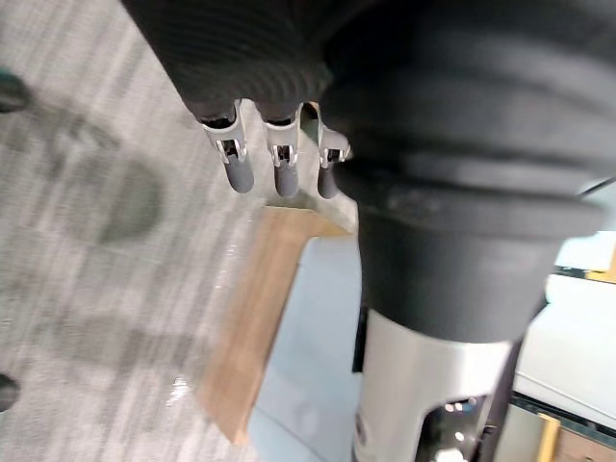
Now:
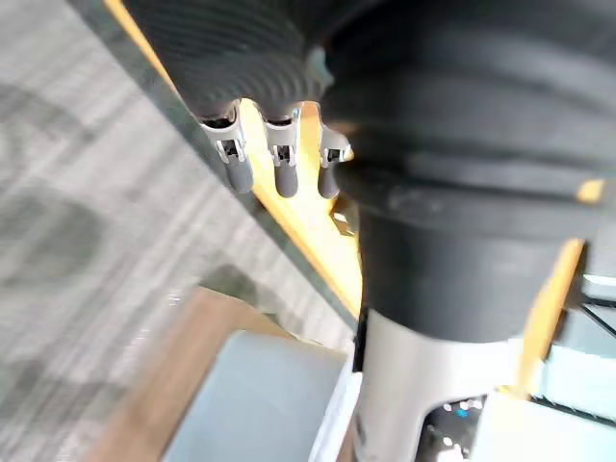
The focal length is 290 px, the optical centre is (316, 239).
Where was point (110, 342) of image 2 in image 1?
[207, 261]
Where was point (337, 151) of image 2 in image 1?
on the gripper
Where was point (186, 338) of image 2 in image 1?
[267, 252]
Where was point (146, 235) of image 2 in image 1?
[211, 162]
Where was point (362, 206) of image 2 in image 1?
on the gripper
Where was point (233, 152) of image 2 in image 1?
on the gripper
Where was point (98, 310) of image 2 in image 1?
[191, 235]
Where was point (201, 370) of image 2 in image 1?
[287, 274]
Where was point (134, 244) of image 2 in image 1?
[203, 173]
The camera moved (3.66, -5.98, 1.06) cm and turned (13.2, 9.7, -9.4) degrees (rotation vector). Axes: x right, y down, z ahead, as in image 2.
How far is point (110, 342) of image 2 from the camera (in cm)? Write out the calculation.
In image 1: (207, 261)
Lens distortion: small
With the camera's turn undone = (207, 261) rotated by (-13.2, -9.7, 9.4) degrees = (132, 310)
Disparity in y = 310 - 342 = -32 px
Pixels from centre = 310 - 239 = 71 px
Depth = (focal length * move down - pixels from centre * move ahead) / disparity = (290 * (-5.98) - 71 * 1.06) / (-32) = (-1734.2 - 75.26) / (-32) = -1809.46 / (-32) = 56.5 cm
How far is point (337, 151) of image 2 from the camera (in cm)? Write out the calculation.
In image 1: it moves with the camera, so can't triangulate
Depth by eye ~ 14.2 cm
